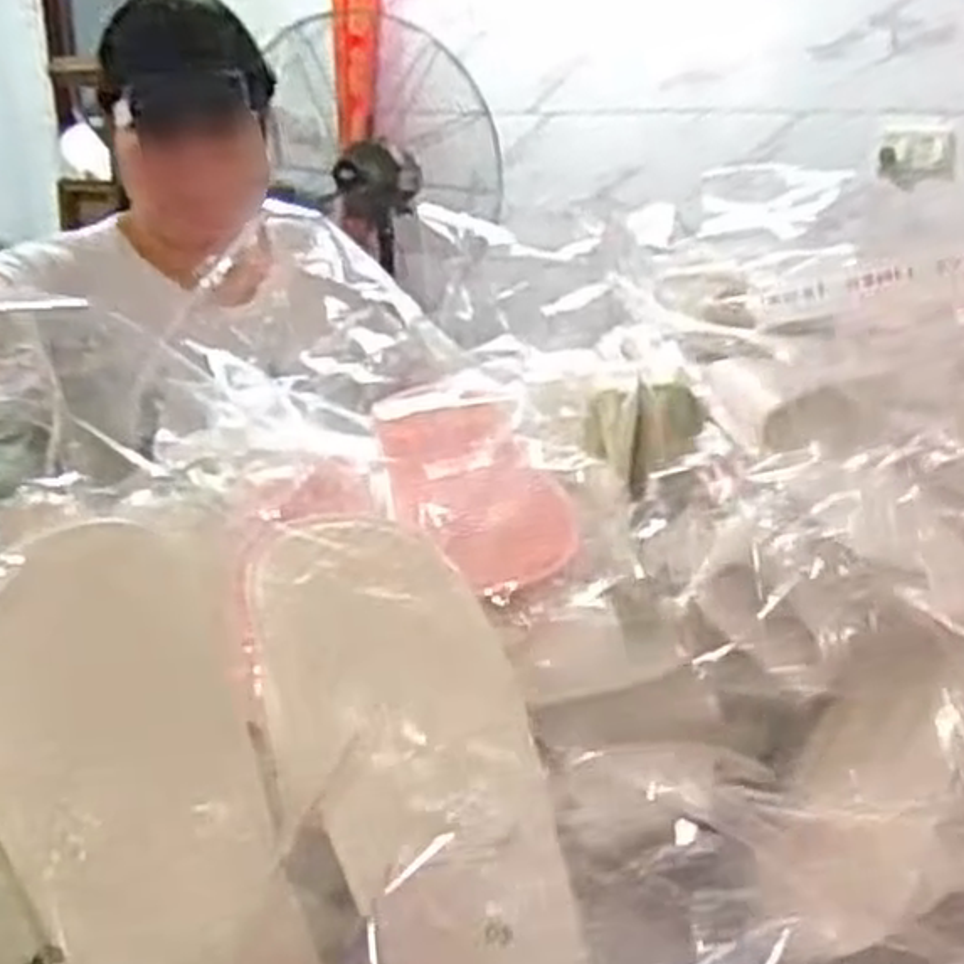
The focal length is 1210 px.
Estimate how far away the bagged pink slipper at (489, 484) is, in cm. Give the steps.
Edges: (404, 400), (534, 586)
True span across the view ≈ 13.2 cm
Span in pixels = sqrt((534 - 404)^2 + (586 - 400)^2) = 227 px
Depth = focal length * true span / span in pixels = 1210 * 13.2 / 227 = 70.4 cm
